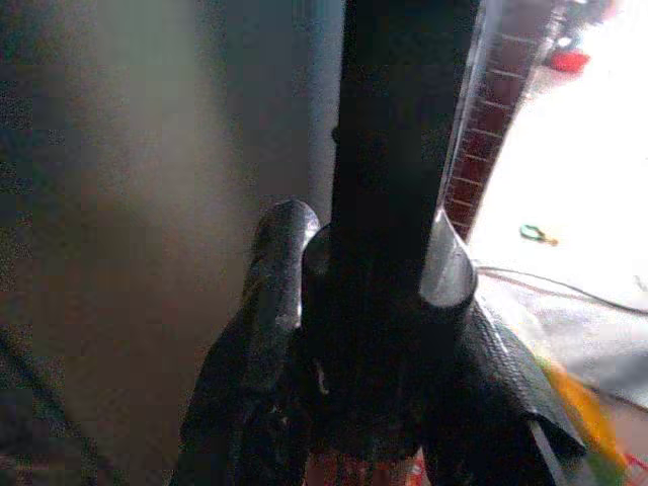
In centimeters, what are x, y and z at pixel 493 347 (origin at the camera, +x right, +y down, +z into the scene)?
(2.6, 1.6, 6.3)

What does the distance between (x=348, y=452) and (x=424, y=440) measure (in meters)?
0.01

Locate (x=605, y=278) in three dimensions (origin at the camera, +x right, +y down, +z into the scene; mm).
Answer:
(769, 103, 1127)

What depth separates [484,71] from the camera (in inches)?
24.95

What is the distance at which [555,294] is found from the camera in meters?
1.07

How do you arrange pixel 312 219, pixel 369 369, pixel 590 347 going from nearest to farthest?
pixel 369 369, pixel 312 219, pixel 590 347

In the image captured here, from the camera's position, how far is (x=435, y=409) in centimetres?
6.5

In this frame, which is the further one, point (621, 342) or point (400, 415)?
point (621, 342)

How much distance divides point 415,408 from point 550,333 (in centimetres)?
107.6

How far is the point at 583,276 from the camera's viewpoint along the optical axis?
1129 millimetres

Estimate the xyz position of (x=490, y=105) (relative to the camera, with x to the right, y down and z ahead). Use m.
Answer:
(0.264, -0.220, 0.662)

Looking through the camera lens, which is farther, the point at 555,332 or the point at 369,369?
the point at 555,332

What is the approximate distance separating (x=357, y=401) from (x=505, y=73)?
2.241 feet

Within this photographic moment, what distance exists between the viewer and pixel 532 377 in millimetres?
60

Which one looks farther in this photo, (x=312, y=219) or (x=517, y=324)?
(x=517, y=324)

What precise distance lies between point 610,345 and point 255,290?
114.9 centimetres

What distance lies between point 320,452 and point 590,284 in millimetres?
1264

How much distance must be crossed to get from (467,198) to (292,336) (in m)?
0.77

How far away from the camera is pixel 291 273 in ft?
0.24

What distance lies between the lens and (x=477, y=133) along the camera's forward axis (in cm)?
69.6

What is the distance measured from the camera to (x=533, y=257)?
1176mm

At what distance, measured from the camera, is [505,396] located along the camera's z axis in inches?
2.25

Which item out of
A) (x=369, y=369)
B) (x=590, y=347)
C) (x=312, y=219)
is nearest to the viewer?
(x=369, y=369)
